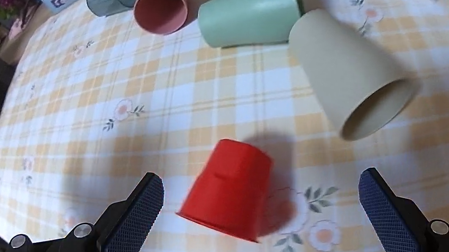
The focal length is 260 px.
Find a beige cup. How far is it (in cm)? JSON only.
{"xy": [362, 88], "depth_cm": 16.1}
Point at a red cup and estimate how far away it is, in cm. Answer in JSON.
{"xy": [226, 198], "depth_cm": 16.3}
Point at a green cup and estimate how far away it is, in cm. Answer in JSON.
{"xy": [259, 13], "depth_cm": 23.4}
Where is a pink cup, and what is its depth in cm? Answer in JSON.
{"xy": [160, 8], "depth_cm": 33.8}
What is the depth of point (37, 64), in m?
0.448
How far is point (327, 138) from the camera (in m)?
0.222
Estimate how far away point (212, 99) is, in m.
0.269
